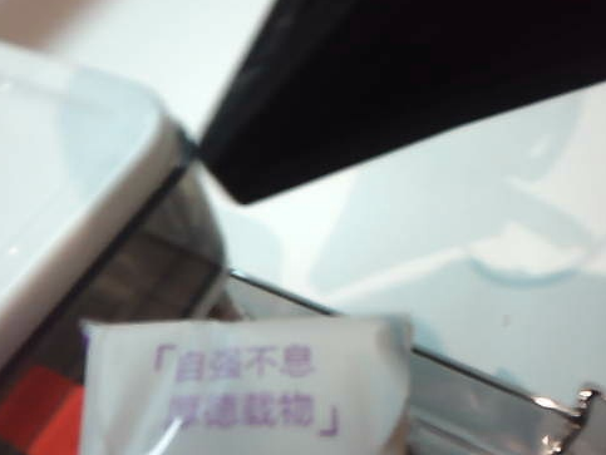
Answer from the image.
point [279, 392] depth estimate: 8.4 cm
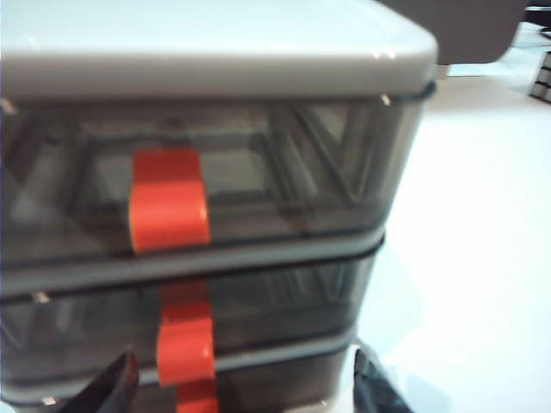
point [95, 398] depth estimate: 7.8 cm
